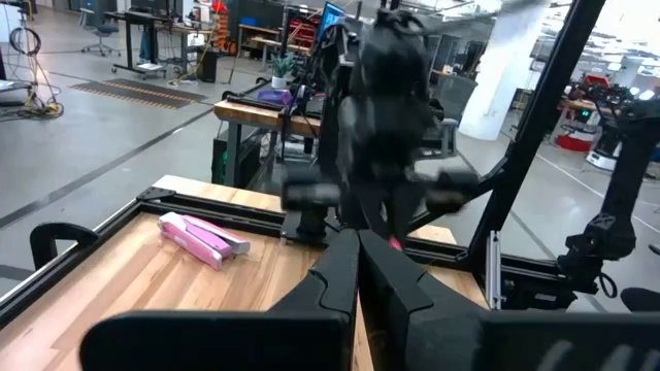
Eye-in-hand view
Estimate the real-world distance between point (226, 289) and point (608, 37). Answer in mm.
approx. 5936 millimeters

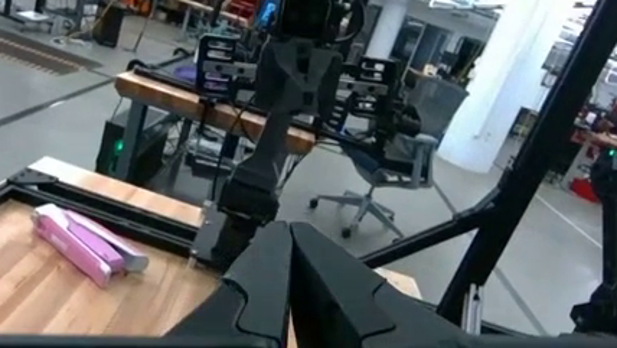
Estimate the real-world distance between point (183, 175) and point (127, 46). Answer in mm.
approx. 3744 millimeters

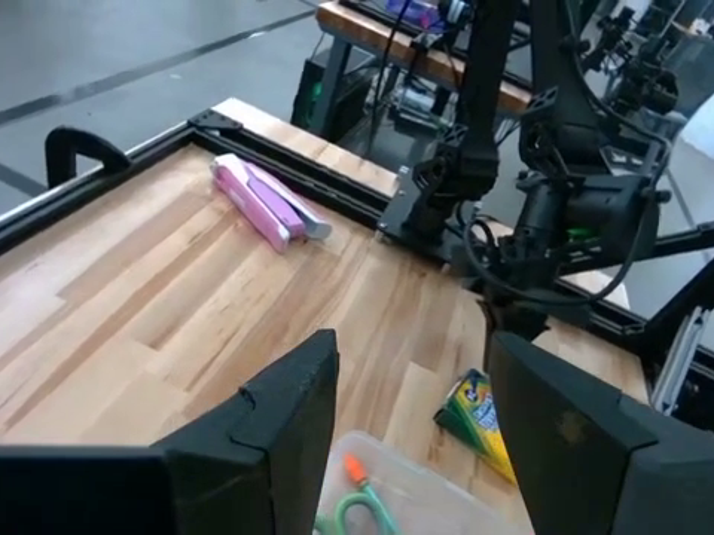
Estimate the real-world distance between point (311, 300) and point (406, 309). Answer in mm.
approx. 123 millimeters

